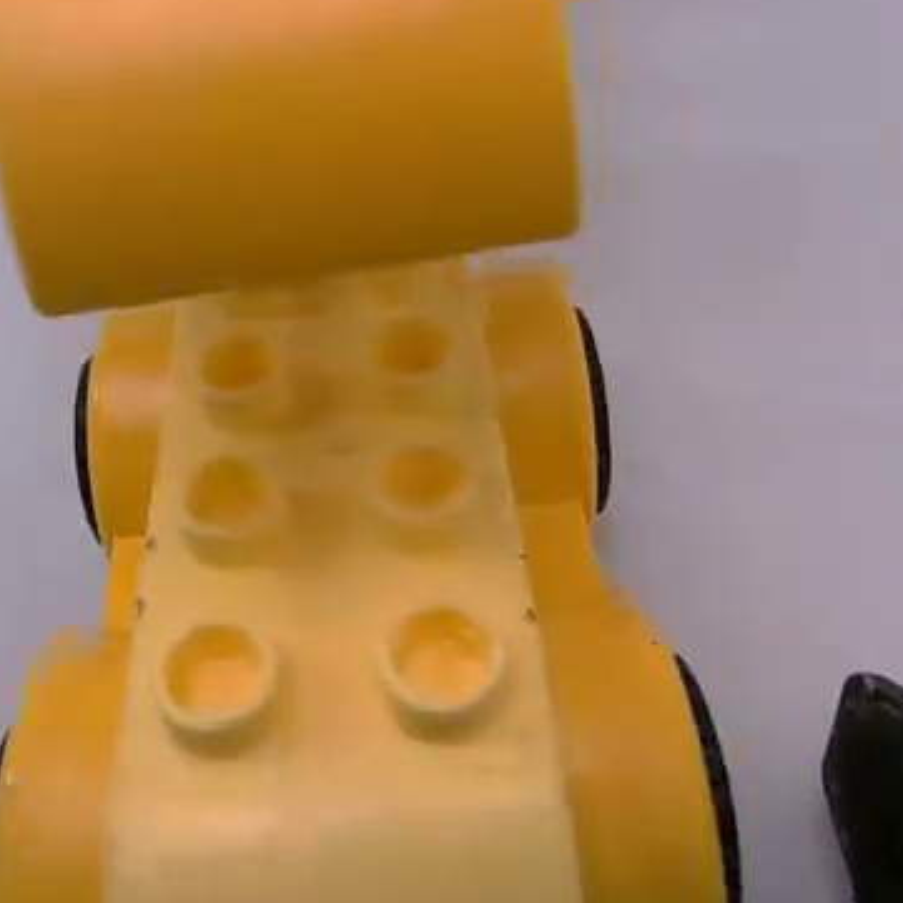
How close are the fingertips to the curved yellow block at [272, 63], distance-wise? Around 66 millimetres
